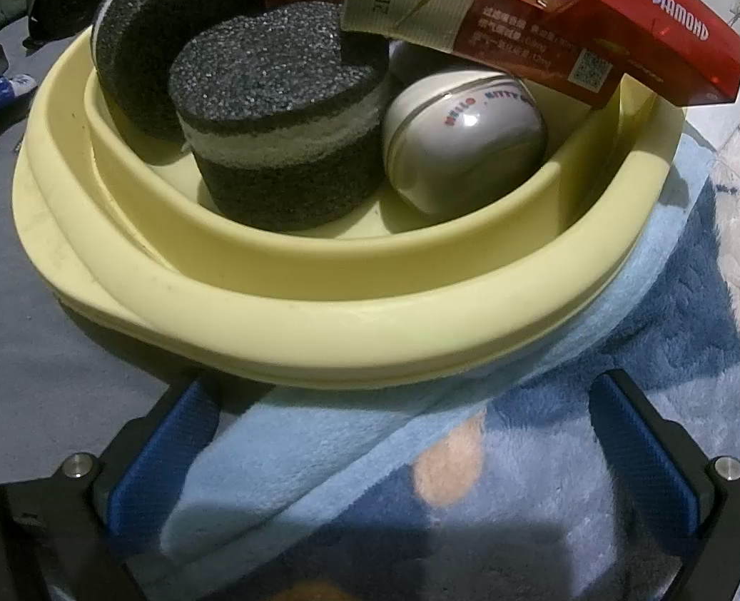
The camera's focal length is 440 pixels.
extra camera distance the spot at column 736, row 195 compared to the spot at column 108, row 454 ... 6.4 cm.
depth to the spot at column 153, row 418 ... 8.5 cm.
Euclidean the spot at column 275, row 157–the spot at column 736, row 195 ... 18.2 cm.
